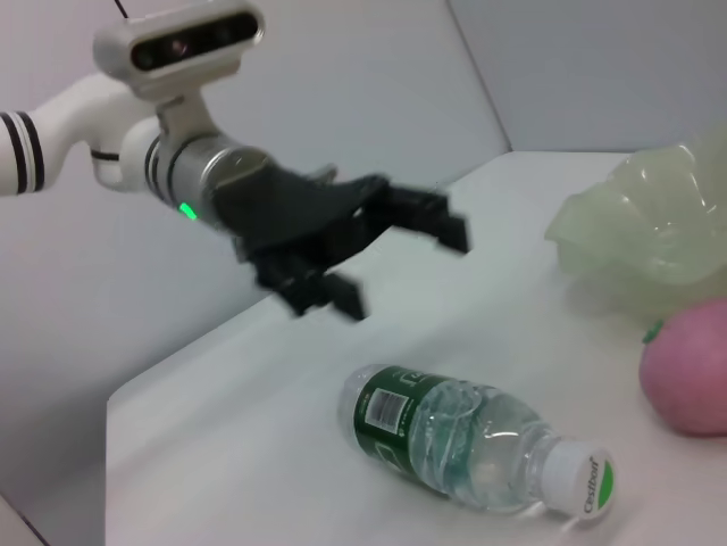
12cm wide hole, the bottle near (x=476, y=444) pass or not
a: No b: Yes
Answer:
b
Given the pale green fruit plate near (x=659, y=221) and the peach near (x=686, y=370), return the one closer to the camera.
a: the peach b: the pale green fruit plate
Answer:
a
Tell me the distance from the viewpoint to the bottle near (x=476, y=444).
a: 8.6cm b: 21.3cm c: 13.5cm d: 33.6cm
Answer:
d
